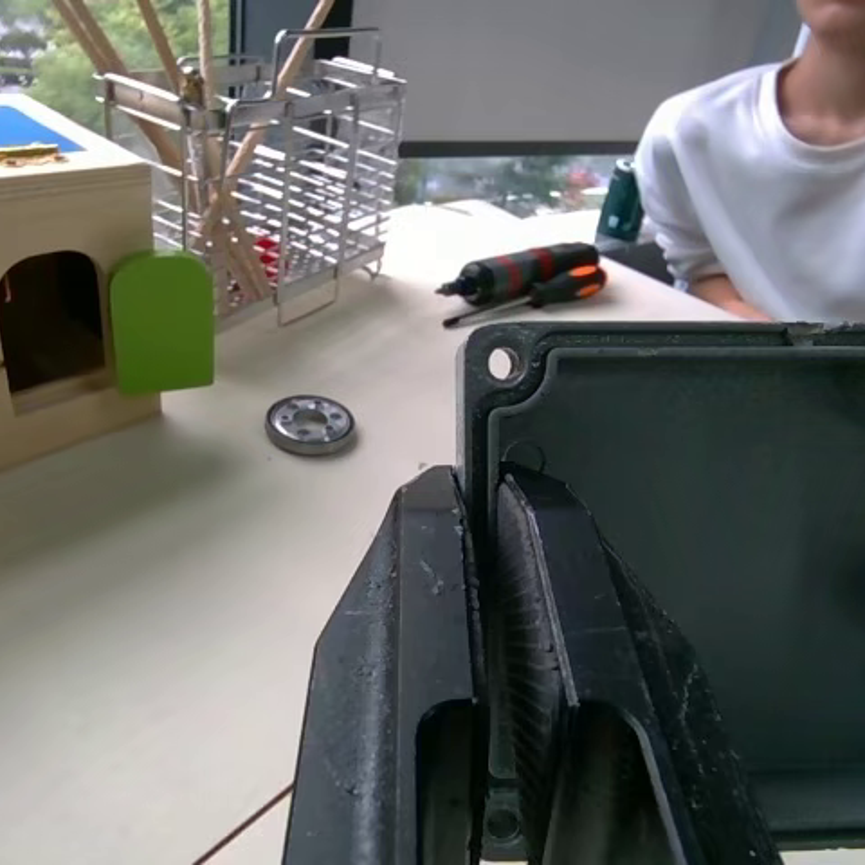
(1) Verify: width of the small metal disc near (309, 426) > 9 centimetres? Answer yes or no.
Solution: no
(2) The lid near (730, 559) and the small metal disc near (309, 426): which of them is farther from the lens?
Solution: The small metal disc, it's more distant.
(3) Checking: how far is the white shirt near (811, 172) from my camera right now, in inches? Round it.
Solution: Roughly 29 inches from the viewpoint.
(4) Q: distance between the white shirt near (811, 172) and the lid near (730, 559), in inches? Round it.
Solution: My estimate is 31 inches.
